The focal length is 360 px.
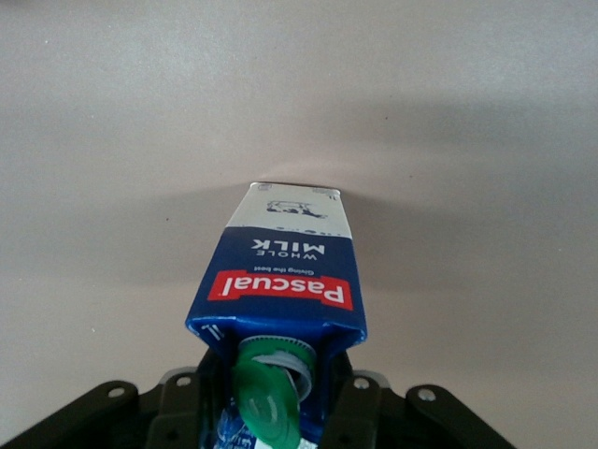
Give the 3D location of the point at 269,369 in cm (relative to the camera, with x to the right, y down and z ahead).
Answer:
(-1.1, 4.8, 12.5)

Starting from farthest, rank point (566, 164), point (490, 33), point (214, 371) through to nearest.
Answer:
1. point (566, 164)
2. point (490, 33)
3. point (214, 371)

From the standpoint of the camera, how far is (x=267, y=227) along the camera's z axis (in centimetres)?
19.0

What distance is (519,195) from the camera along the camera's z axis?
12.15 inches

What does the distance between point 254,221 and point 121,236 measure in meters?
0.196

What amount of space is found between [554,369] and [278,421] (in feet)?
1.240

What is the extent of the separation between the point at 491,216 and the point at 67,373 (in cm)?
46.2

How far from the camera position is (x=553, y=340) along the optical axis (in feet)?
1.179

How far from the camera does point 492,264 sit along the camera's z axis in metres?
0.332

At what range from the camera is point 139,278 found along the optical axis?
13.70 inches

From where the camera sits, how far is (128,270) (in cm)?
34.6

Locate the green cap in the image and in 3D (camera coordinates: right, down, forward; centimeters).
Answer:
(265, 398), at (-1.2, 5.8, 12.3)

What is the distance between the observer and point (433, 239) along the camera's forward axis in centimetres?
32.5

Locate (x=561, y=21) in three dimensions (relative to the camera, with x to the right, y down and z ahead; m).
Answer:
(0.189, -0.150, 0.262)

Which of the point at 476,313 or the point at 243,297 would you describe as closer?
the point at 243,297

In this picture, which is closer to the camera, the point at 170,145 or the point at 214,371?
the point at 214,371

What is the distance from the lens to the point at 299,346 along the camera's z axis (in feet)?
0.428

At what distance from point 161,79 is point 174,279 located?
17.9 cm
